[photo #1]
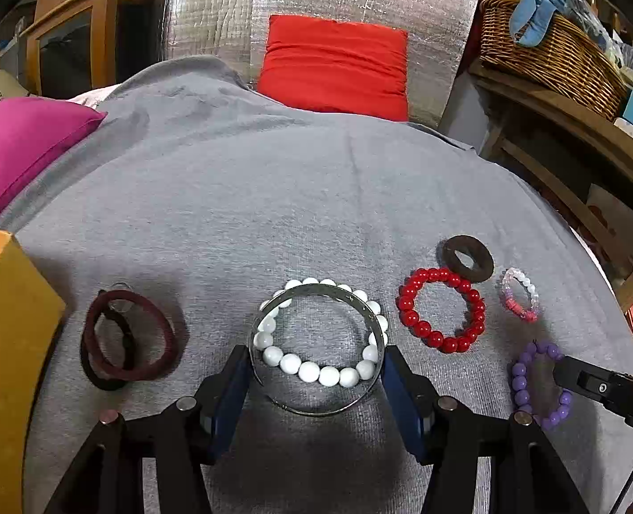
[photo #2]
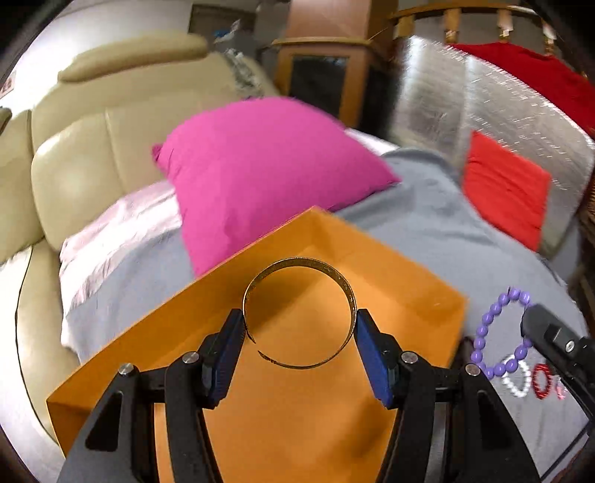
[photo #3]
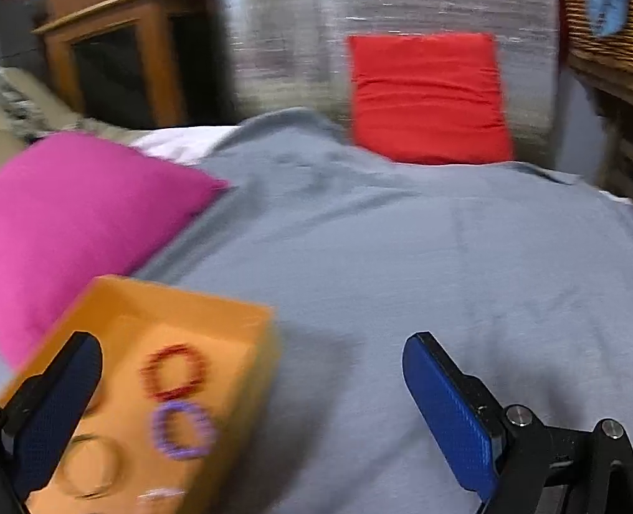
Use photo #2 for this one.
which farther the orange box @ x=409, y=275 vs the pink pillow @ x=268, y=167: the pink pillow
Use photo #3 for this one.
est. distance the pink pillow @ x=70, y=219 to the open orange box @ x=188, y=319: 21.0cm
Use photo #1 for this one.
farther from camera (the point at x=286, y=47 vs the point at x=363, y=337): the point at x=286, y=47
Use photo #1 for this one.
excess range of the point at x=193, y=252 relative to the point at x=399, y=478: 8.2cm
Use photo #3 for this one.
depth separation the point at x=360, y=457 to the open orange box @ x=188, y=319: 9.2cm
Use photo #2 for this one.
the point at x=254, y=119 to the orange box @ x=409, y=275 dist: 33.9cm
